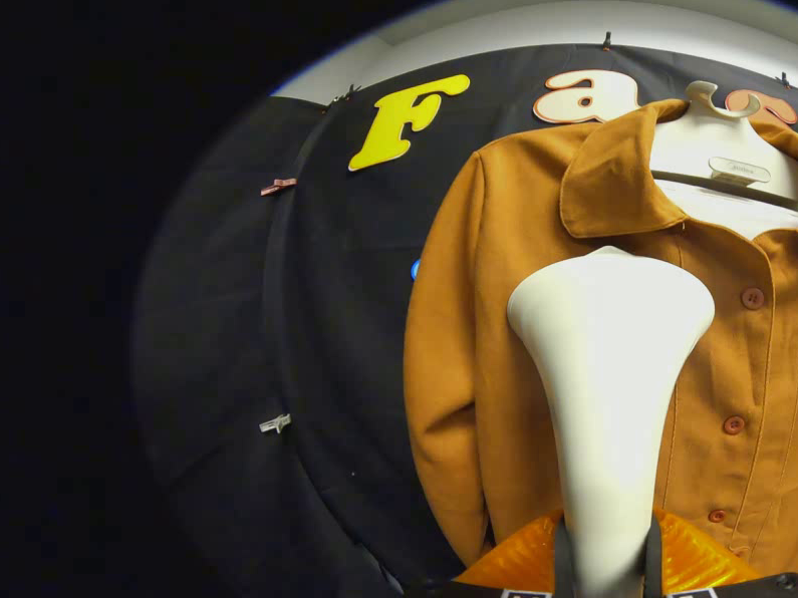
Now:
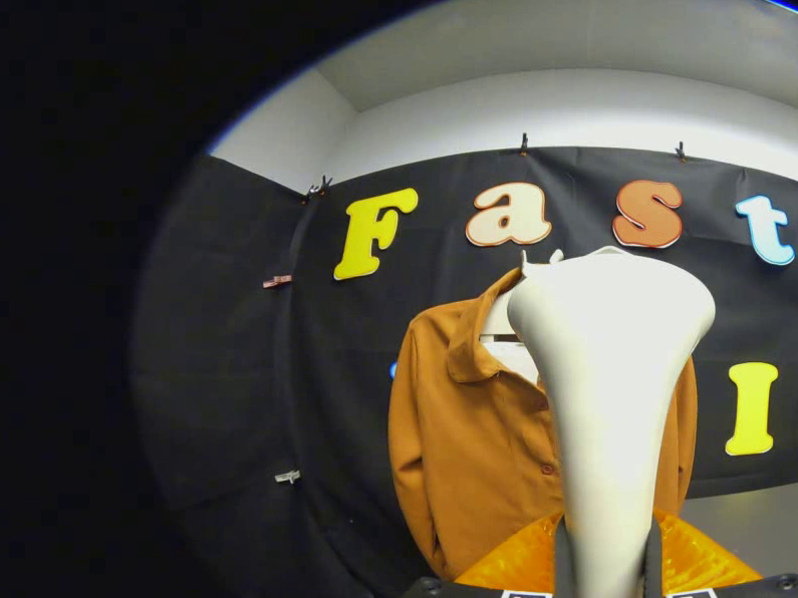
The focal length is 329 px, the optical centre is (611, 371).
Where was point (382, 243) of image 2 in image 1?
[417, 125]
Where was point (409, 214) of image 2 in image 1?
[456, 96]
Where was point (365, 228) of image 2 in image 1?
[397, 114]
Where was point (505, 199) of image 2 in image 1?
[586, 82]
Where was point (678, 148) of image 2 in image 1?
[781, 77]
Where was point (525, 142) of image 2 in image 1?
[609, 40]
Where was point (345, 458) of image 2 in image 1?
[346, 395]
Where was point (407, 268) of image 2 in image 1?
[449, 148]
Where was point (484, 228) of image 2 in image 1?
[558, 106]
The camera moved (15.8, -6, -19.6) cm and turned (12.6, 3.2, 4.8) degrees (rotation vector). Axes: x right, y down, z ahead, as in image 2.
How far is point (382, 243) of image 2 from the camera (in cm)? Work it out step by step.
Same point in image 1: (417, 125)
Lens distortion: too large to triangulate
Estimated depth ≈ 69.7 cm
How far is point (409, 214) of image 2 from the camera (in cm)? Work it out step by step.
Same point in image 1: (456, 96)
Lens distortion: too large to triangulate
Estimated depth ≈ 70.8 cm
